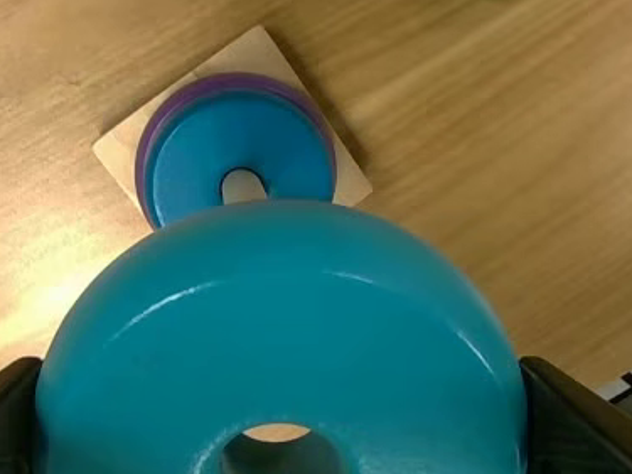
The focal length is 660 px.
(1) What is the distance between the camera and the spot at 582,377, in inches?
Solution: 13.6 inches
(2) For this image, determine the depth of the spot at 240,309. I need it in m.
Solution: 0.070 metres
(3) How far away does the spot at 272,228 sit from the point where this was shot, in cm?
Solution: 7.4 centimetres
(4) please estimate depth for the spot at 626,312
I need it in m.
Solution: 0.339 metres
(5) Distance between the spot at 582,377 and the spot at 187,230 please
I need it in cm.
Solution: 31.4 centimetres
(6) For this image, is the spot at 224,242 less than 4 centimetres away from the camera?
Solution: no
